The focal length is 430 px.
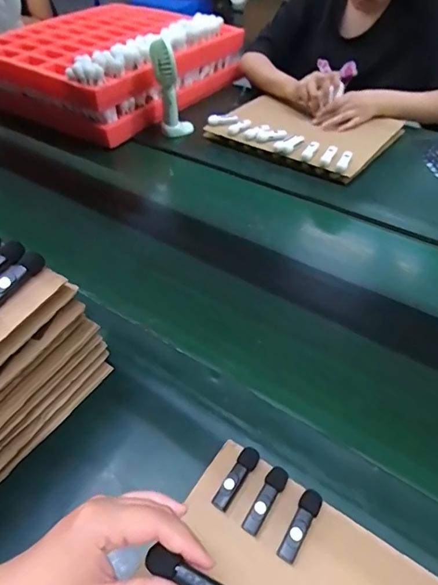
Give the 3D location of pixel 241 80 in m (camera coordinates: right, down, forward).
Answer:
(0.060, -0.574, 1.168)

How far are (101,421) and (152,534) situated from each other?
0.241 metres

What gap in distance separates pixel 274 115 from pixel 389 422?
0.710 m

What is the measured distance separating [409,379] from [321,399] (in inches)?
4.42

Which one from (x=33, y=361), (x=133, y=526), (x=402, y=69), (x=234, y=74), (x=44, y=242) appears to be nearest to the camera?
(x=133, y=526)

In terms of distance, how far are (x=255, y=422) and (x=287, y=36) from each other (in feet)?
3.212

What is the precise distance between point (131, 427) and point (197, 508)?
0.114 metres

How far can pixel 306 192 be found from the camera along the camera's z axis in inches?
32.18

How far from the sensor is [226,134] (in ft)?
2.972

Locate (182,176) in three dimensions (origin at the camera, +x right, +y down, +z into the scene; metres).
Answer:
(-0.081, -0.257, 0.954)

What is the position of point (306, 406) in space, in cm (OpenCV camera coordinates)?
(11.5, 14.9, 56.3)

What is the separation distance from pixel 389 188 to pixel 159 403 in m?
0.585

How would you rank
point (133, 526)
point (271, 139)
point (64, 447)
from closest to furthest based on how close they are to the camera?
point (133, 526), point (64, 447), point (271, 139)

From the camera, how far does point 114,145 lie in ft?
3.067

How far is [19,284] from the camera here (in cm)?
40.3

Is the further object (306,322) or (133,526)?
(306,322)

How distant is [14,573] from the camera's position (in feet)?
0.851

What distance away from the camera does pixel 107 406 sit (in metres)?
0.493

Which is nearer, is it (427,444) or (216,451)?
(216,451)

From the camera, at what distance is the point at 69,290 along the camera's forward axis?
42.2 cm

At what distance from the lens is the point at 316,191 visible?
817 mm

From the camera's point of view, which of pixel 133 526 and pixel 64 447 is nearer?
pixel 133 526

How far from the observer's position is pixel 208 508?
0.411 m
